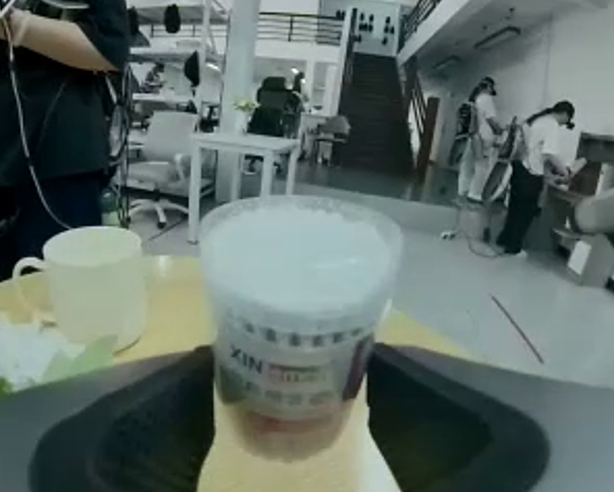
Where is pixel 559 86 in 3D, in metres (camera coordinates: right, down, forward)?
(3.040, -1.760, 2.866)

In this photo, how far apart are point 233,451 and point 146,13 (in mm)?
3246

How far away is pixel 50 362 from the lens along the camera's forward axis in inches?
5.03

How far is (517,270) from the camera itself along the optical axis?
2475 millimetres

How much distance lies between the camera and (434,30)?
3929 millimetres

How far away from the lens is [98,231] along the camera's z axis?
25.0 cm

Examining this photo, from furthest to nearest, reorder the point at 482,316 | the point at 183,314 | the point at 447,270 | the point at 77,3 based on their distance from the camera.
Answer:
the point at 447,270 > the point at 482,316 > the point at 77,3 > the point at 183,314

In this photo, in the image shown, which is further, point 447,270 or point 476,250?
point 476,250

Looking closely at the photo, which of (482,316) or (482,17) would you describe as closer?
(482,316)

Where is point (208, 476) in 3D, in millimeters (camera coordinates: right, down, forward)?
(-59, 149, 176)

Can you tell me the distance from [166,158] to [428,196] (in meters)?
2.886

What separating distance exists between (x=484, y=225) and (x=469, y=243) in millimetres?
336

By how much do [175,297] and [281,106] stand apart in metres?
3.429

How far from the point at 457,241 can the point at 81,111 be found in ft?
10.462

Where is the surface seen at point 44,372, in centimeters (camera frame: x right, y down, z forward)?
(-12.5, 6.7, 12.2)

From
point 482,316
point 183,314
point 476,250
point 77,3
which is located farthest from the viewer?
point 476,250

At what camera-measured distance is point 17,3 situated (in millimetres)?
318

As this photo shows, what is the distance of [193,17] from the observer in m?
2.227

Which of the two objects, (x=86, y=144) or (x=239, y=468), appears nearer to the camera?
(x=239, y=468)

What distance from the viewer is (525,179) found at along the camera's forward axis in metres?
2.618

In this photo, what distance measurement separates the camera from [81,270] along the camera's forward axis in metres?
0.197

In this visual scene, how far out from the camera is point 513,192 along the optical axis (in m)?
2.734

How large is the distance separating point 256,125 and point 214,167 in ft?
2.739
